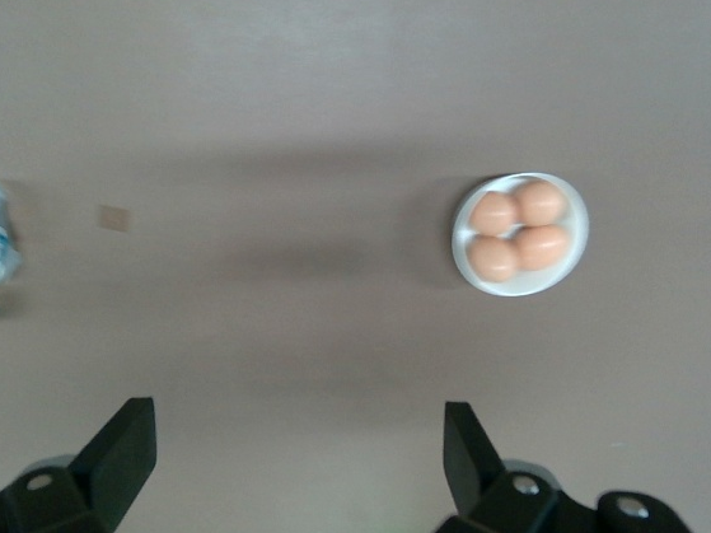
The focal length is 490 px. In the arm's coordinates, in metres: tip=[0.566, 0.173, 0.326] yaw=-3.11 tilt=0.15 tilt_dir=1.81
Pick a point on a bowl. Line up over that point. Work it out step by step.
Bowl: pixel (569, 199)
Spot straight below the gripper: (310, 205)
Offset right in the image ≈ 0.242 m
Offset up in the image ≈ 0.008 m
Image right, in the arm's axes = (cos(yaw), sin(yaw)) = (cos(-3.11), sin(-3.11)) = (-1.000, -0.032)
Image up, in the arm's axes = (-sin(yaw), cos(yaw)) = (0.032, -1.000)
Move = offset right × image right + offset up × image up = 0.242 × (-1.000, -0.032) + 0.008 × (0.032, -1.000) = (-0.242, -0.016) m
Goal = tip + move = (0.566, 0.173) + (-0.242, -0.016) = (0.324, 0.157) m
Length of the move = √((-0.242)² + (-0.016)²) = 0.243 m
Lined up before moving (within 0.02 m)? 0.243 ≥ 0.02, so no
